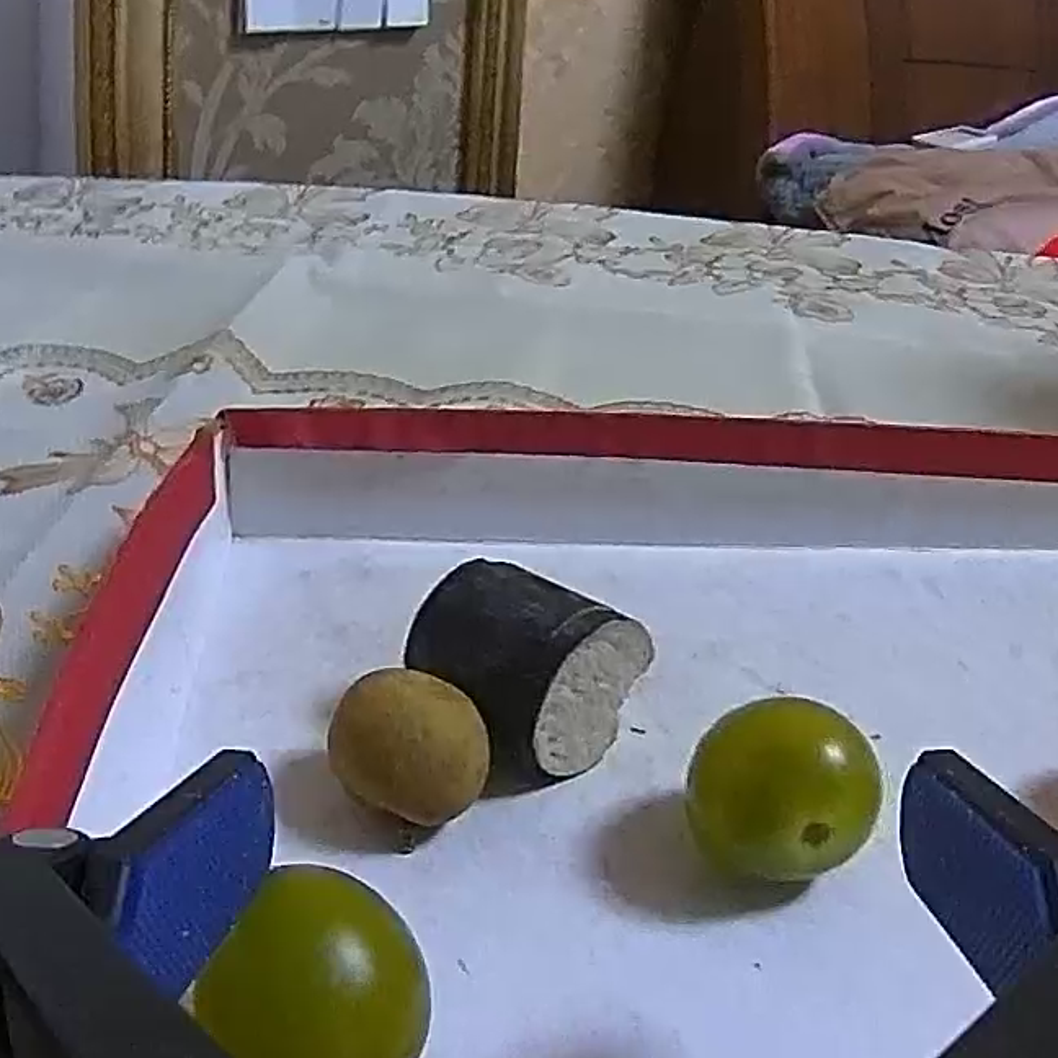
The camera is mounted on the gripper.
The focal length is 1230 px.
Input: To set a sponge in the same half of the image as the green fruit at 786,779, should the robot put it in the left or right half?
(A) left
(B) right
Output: (B)
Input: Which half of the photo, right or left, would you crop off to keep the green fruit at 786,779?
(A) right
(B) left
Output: (B)
